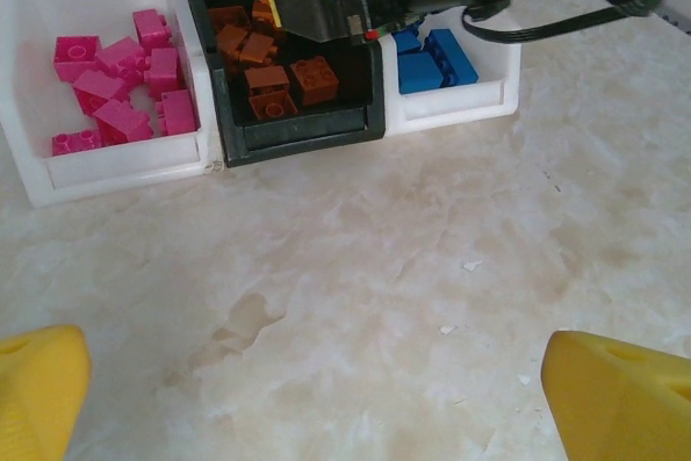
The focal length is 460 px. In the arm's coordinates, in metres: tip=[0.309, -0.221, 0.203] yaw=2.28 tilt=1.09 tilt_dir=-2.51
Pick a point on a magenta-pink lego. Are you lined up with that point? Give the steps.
Magenta-pink lego: pixel (85, 141)
Going straight down, the gripper lands at: (265, 451)
Error right in the picture ≈ -0.136 m
Error up in the picture ≈ 0.178 m
Picture right, in the arm's axes = (cos(yaw), sin(yaw)) = (cos(2.28), sin(2.28)) = (-0.651, 0.759)
Picture up, in the arm's axes = (-sin(yaw), cos(yaw)) = (-0.759, -0.651)
Move = error right × picture right + error up × picture up = -0.136 × (-0.651, 0.759) + 0.178 × (-0.759, -0.651) = (-0.047, -0.219) m
New position = tip + move = (0.309, -0.221) + (-0.047, -0.219) = (0.262, -0.440) m
Length of the move = √((-0.047)² + (-0.219)²) = 0.224 m
Lined up (within 0.02 m)? 0.224 ≥ 0.02, so no
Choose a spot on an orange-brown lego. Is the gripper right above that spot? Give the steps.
Orange-brown lego: pixel (317, 80)
Going straight down, the gripper lands at: (265, 451)
Error right in the picture ≈ 0.023 m
Error up in the picture ≈ 0.262 m
Picture right, in the arm's axes = (cos(yaw), sin(yaw)) = (cos(2.28), sin(2.28)) = (-0.651, 0.759)
Picture up, in the arm's axes = (-sin(yaw), cos(yaw)) = (-0.759, -0.651)
Move = error right × picture right + error up × picture up = 0.023 × (-0.651, 0.759) + 0.262 × (-0.759, -0.651) = (-0.214, -0.153) m
New position = tip + move = (0.309, -0.221) + (-0.214, -0.153) = (0.095, -0.374) m
Length of the move = √((-0.214)² + (-0.153)²) = 0.263 m
Lined up (within 0.02 m)? 0.263 ≥ 0.02, so no
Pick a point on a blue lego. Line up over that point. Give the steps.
Blue lego: pixel (420, 74)
Going straight down, the gripper lands at: (265, 451)
Error right in the picture ≈ 0.107 m
Error up in the picture ≈ 0.266 m
Picture right, in the arm's axes = (cos(yaw), sin(yaw)) = (cos(2.28), sin(2.28)) = (-0.651, 0.759)
Picture up, in the arm's axes = (-sin(yaw), cos(yaw)) = (-0.759, -0.651)
Move = error right × picture right + error up × picture up = 0.107 × (-0.651, 0.759) + 0.266 × (-0.759, -0.651) = (-0.272, -0.092) m
New position = tip + move = (0.309, -0.221) + (-0.272, -0.092) = (0.037, -0.313) m
Length of the move = √((-0.272)² + (-0.092)²) = 0.287 m
Lined up already (within 0.02 m)? 0.287 ≥ 0.02, so no
